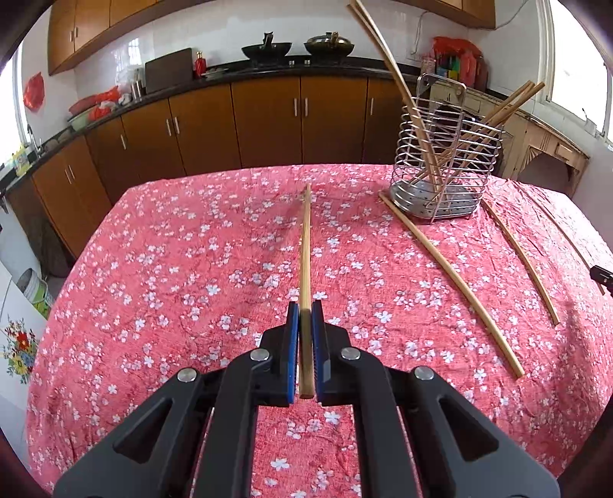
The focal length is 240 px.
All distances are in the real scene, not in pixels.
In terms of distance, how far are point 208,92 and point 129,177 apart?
818 mm

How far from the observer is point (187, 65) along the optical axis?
3.802 feet

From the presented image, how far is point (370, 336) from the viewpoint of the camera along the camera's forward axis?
158 millimetres

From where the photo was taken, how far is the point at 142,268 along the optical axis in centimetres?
20.4

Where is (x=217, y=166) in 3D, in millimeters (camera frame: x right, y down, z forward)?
(-541, -508, 1318)

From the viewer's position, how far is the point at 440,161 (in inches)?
8.67

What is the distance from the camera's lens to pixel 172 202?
28.6cm

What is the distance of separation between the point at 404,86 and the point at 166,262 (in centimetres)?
29.4

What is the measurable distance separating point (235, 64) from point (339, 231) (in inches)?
68.76

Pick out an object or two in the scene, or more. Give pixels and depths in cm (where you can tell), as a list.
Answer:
- table (172,268): 20.6 cm
- wire holder (444,164)

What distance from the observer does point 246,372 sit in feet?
0.222

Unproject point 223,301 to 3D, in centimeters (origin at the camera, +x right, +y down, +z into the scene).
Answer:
(-6.6, 4.3, 18.1)

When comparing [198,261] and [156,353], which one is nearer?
[156,353]

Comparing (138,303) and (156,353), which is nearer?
(156,353)

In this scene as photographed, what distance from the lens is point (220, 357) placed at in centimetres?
14.6

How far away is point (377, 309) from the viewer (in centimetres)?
17.5

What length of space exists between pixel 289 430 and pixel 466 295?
181mm

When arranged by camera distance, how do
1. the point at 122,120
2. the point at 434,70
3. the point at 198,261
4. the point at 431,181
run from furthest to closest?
1. the point at 434,70
2. the point at 122,120
3. the point at 431,181
4. the point at 198,261
